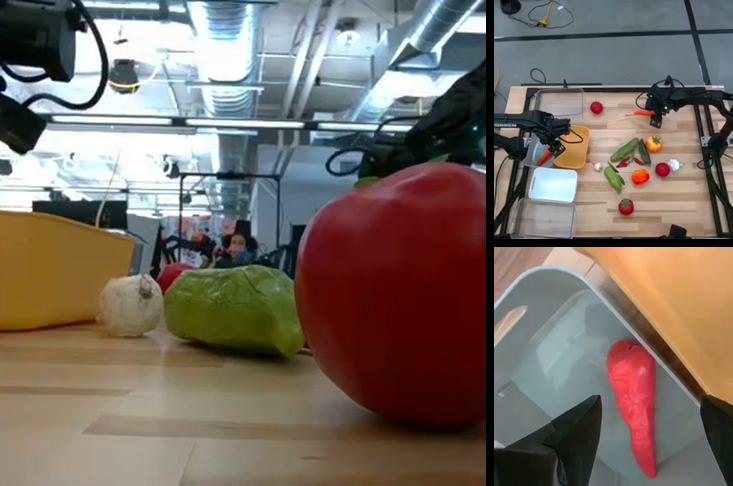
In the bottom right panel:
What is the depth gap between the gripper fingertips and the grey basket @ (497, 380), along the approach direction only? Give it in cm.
6.8 centimeters
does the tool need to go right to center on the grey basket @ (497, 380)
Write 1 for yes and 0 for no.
0
